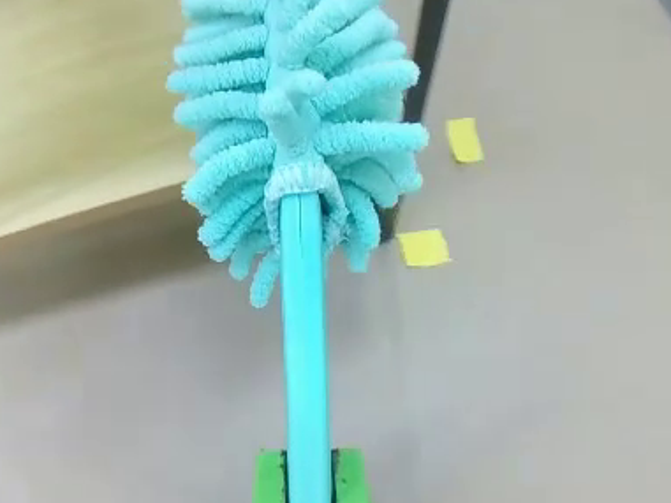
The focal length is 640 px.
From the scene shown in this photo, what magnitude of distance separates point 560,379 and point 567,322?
4.2 centimetres

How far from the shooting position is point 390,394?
1.399ft

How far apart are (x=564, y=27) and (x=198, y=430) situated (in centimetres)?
45.9

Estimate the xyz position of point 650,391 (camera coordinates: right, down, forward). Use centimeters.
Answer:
(24.0, 10.0, 43.2)

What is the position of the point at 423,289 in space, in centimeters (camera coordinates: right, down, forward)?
(6.3, 2.6, 45.0)

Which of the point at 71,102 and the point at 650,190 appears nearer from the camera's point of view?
the point at 71,102

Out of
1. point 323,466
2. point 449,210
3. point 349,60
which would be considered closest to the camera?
point 323,466

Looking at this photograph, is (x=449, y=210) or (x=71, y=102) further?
(x=449, y=210)

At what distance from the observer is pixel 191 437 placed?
413 mm

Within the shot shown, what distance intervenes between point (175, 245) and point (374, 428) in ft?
0.635

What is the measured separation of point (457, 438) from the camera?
0.419m

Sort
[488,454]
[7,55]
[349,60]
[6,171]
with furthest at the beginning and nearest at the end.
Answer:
[488,454]
[7,55]
[6,171]
[349,60]

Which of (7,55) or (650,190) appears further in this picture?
(650,190)

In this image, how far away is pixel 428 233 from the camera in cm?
46.1

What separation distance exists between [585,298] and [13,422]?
17.10 inches

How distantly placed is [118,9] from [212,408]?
0.266m

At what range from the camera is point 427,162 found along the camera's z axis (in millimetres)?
480

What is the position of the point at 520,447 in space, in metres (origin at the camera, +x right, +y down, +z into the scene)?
(0.131, 0.135, 0.418)

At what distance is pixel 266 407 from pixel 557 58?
0.378 meters

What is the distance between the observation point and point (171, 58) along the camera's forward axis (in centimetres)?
31.8

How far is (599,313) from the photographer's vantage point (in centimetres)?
44.9

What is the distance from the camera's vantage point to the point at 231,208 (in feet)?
0.500

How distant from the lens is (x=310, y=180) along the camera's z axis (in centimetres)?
14.1
